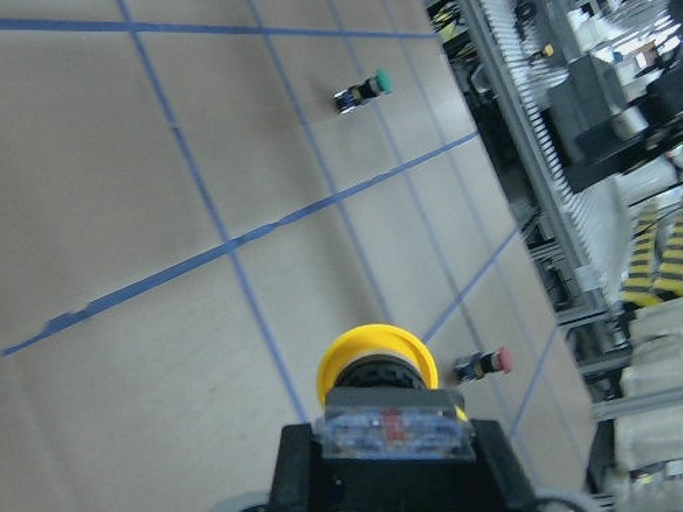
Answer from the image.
Q1. How far back from the lens is pixel <217, 215> (centimeters)? Round it. Say it as you would aloud.
A1. Sixty-four centimetres

Q2. In this picture, how far from the camera is pixel <201, 320> (centimeters)? Round it. Say it as you would aloud.
A2. Fifty-eight centimetres

Q3. At what distance from the camera does pixel <185, 100> appear (centimeters)? Round it. Say it as you would aloud.
A3. Sixty-six centimetres

